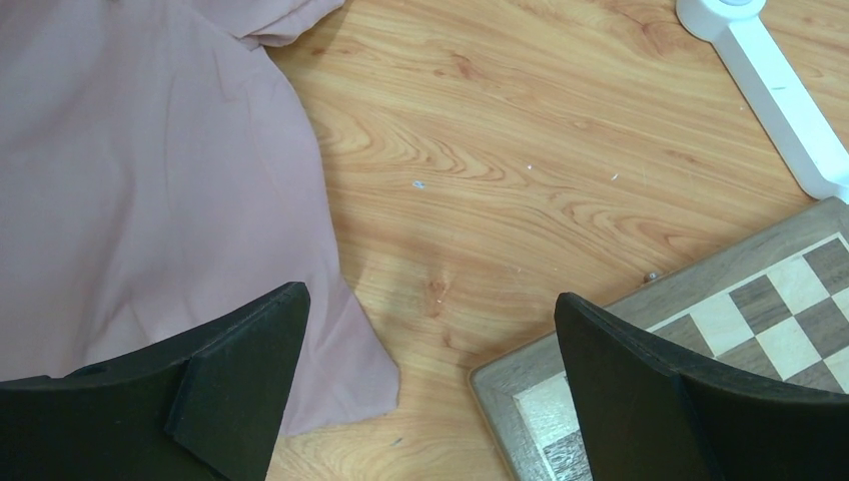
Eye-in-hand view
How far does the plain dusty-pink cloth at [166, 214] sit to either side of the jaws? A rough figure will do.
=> It's 14 centimetres left.
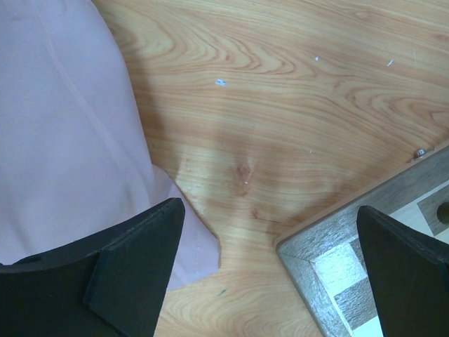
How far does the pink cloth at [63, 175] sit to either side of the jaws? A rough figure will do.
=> It's 13 centimetres left.
